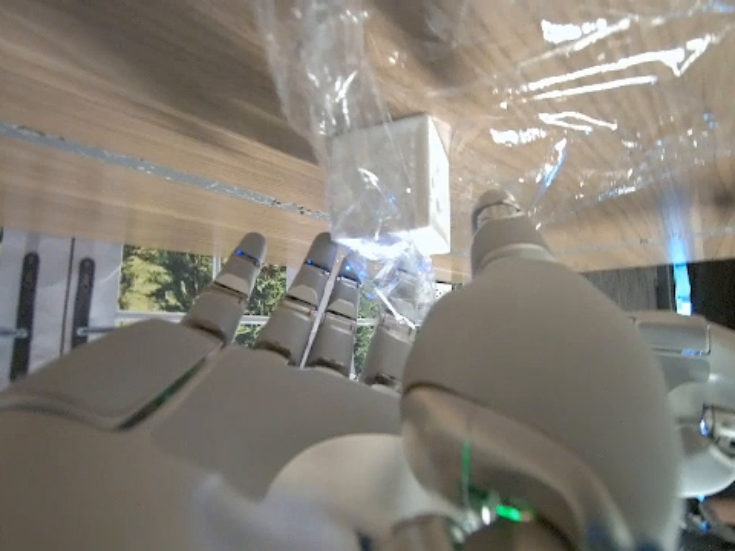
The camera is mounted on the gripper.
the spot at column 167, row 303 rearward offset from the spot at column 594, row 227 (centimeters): 11.4
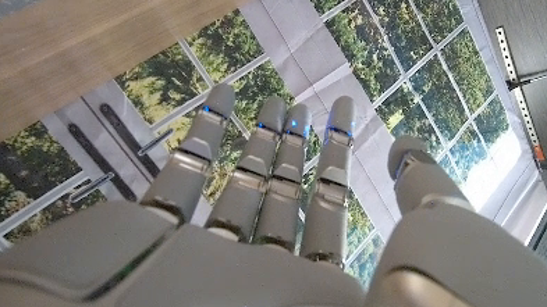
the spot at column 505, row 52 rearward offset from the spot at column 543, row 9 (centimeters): 23.1
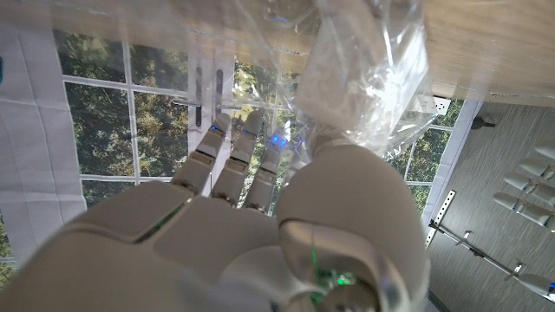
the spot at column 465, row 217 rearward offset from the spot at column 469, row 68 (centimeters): 133.5
